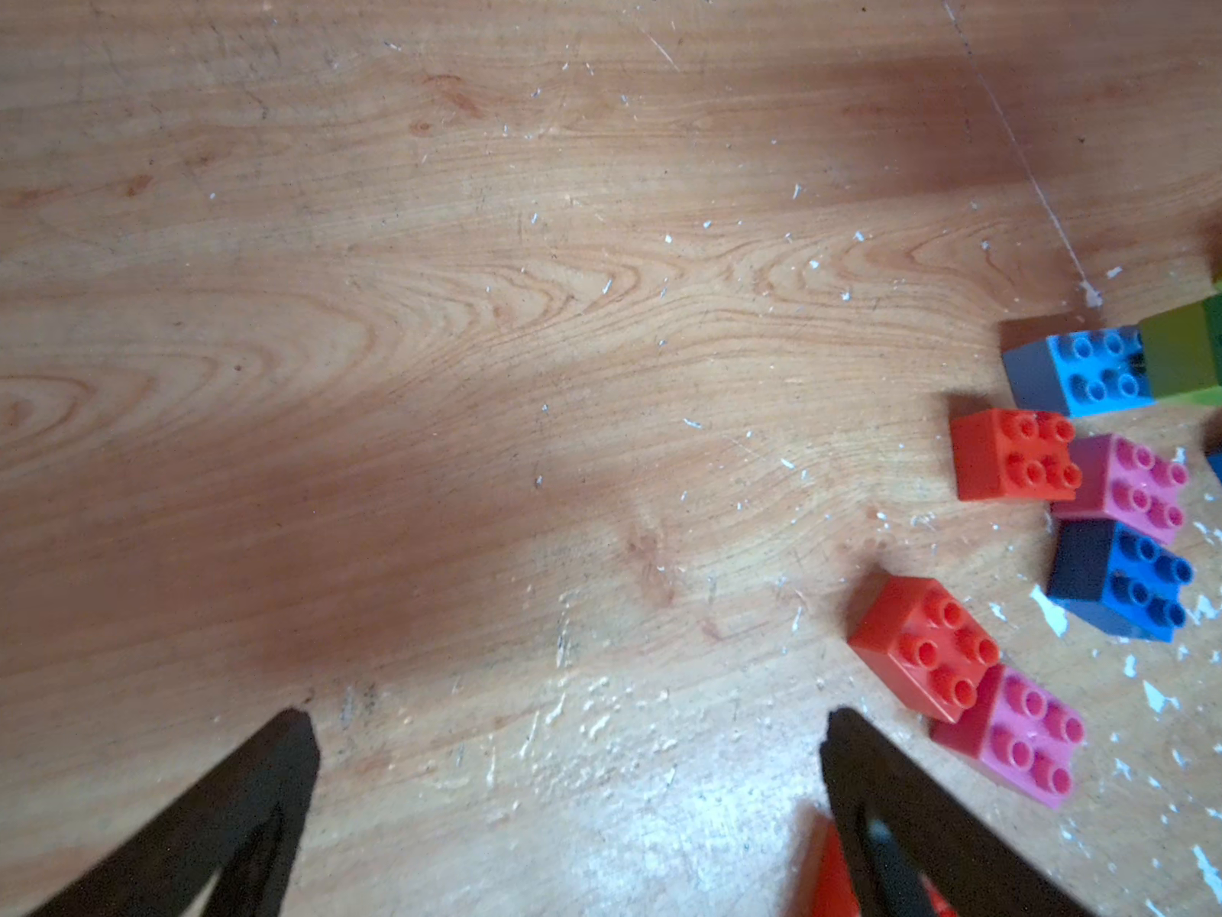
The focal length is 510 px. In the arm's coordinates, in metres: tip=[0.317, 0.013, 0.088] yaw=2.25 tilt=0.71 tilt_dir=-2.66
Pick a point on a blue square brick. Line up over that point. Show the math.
Blue square brick: pixel (1119, 578)
Where the gripper would land: (527, 668)
Error right in the picture ≈ 0.214 m
Error up in the picture ≈ 0.024 m
Picture right, in the arm's axes = (cos(yaw), sin(yaw)) = (cos(2.25), sin(2.25)) = (-0.628, 0.778)
Picture up, in the arm's axes = (-sin(yaw), cos(yaw)) = (-0.778, -0.628)
Move = error right × picture right + error up × picture up = 0.214 × (-0.628, 0.778) + 0.024 × (-0.778, -0.628) = (-0.153, 0.151) m
Target = tip + move = (0.317, 0.013) + (-0.153, 0.151) = (0.164, 0.164) m
Length of the move = √((-0.153)² + 0.151²) = 0.215 m
Lined up before moving (within 0.02 m)? 0.215 ≥ 0.02, so no
